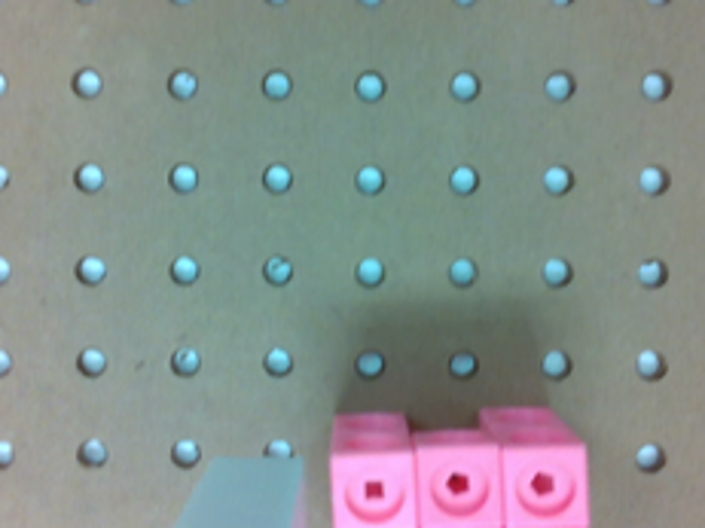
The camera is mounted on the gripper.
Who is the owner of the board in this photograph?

The owner of the board cannot be determined from the photograph.

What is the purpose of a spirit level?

A spirit level is used to check whether a surface is horizontal or vertical.

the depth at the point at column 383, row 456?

0.214 m

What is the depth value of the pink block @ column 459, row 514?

0.215 m

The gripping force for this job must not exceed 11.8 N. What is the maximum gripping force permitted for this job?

The maximum permitted gripping force is 11.8 N.

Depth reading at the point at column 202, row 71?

0.248 m

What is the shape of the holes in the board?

The holes are round.

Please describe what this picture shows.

The picture shows a brownish-grey board with rows of evenly spaced holes, three pink blocks side by side at the bottom, and part of a pale blue-grey object to their left.

